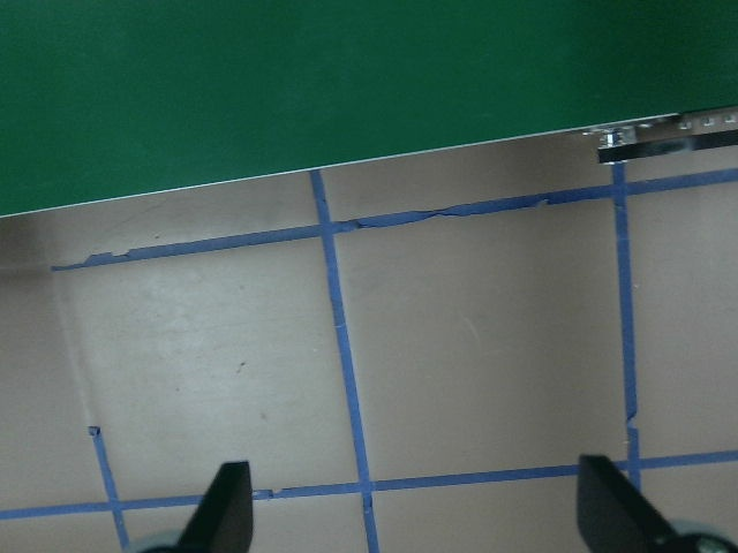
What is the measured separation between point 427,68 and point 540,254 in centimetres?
18.2

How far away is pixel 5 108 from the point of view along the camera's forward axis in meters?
0.37

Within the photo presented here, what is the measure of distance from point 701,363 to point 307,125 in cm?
37.9

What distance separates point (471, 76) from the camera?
350 millimetres

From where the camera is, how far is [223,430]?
1.627ft

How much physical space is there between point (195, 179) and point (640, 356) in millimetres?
386

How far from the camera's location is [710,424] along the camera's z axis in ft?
1.51

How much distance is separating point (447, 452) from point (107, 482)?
32.9 centimetres

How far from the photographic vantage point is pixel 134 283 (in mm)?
474

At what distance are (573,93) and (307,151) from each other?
0.18 meters

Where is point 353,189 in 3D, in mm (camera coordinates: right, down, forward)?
(-17, -72, 443)

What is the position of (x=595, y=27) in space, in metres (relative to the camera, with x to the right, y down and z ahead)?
(0.142, -0.159, 0.340)

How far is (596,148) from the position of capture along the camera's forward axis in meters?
0.42

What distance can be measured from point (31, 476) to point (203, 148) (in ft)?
1.28

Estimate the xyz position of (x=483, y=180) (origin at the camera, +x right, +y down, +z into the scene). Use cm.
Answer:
(9.0, -7.8, 43.4)

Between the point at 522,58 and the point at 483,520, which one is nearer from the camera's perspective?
the point at 522,58

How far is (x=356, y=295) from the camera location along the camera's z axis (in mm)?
461

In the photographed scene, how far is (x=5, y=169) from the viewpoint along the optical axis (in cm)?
37.9

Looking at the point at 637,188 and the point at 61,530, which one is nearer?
the point at 637,188

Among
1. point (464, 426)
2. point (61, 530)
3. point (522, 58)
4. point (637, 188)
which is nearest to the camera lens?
point (522, 58)

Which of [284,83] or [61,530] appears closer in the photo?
[284,83]

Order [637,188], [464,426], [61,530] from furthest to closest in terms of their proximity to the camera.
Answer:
[61,530] → [464,426] → [637,188]

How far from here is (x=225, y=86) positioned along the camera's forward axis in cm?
36.0
